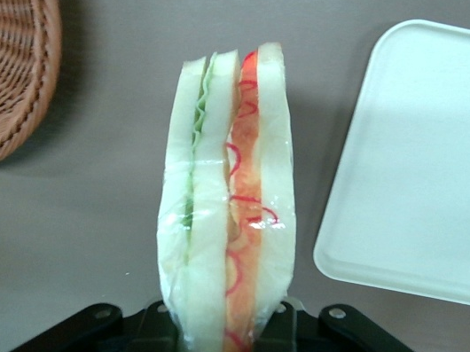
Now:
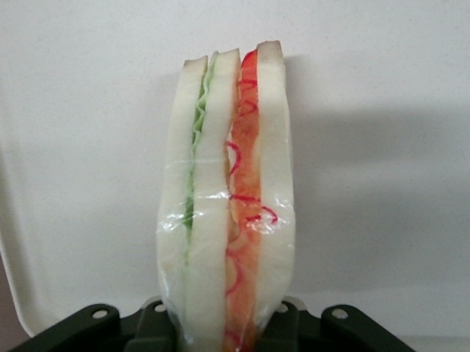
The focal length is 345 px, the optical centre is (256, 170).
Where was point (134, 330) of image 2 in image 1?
on the gripper
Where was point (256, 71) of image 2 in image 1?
moved
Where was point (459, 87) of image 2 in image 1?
out of view
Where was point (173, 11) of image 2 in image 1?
out of view
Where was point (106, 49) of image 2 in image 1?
[457, 95]
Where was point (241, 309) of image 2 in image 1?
moved
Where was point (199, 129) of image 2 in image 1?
moved
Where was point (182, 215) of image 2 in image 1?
moved
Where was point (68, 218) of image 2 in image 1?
[374, 191]
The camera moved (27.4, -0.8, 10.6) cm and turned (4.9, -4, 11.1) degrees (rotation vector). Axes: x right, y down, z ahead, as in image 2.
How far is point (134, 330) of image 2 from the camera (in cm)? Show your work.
Same point in image 1: it moves with the camera, so can't triangulate
Estimated depth ≈ 10.7 cm
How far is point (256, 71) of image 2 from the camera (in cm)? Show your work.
Same point in image 1: it moved, so can't triangulate
Estimated depth ≈ 15.6 cm
